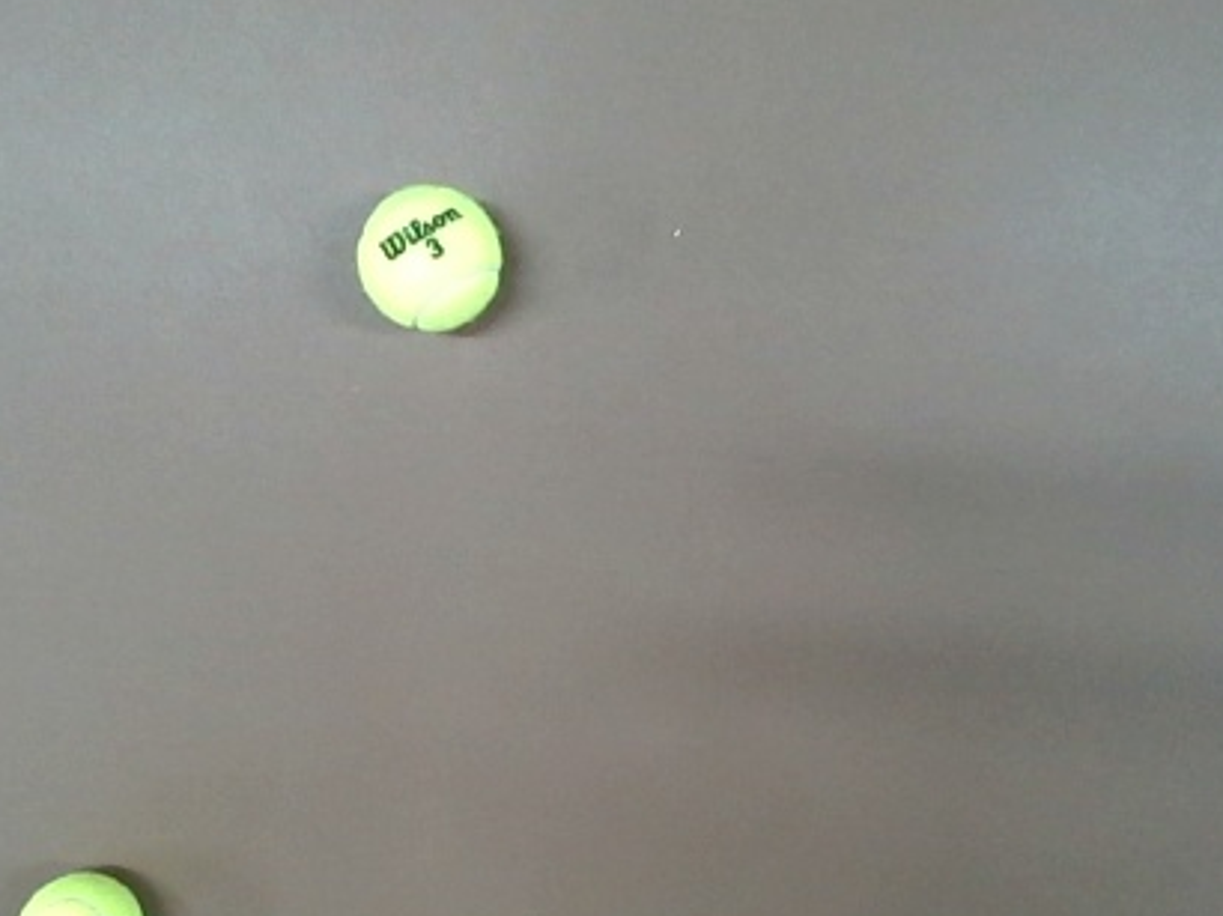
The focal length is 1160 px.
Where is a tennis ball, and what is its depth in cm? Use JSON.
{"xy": [431, 237], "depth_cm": 53.7}
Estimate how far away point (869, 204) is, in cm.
58.2
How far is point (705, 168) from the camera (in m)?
0.581
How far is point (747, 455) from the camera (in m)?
0.611
